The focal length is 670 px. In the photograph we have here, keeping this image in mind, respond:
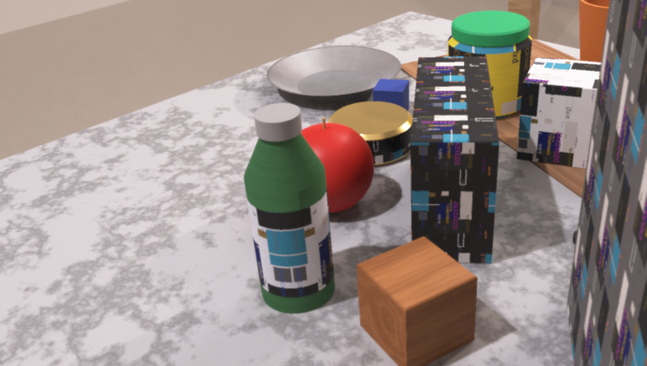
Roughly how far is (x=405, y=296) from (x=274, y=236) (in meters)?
0.098

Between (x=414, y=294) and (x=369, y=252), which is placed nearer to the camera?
(x=414, y=294)

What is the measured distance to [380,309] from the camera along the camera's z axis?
0.424 metres

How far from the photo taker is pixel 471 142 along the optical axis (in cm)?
46.0

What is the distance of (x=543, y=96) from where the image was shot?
59.8cm

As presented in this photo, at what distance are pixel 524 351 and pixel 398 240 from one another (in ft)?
0.481

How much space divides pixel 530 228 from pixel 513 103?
0.672ft

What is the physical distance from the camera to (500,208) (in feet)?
1.880

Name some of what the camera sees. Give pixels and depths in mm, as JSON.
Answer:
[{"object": "can", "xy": [379, 128], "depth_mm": 644}, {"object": "plate", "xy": [333, 72], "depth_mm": 863}, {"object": "jar", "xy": [500, 50], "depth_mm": 675}, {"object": "block", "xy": [416, 303], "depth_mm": 397}]

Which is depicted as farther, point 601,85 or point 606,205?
point 601,85

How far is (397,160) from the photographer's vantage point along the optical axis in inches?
25.83

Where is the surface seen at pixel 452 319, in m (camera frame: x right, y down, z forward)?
(0.080, 0.086, 0.419)

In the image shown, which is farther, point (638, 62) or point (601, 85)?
point (601, 85)

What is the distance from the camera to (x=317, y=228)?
17.72 inches

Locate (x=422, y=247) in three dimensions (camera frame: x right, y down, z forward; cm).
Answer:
(6.5, 4.3, 44.4)

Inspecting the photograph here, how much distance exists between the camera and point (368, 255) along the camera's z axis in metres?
0.530

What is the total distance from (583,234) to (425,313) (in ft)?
0.350

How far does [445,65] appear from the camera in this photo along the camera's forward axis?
585 mm
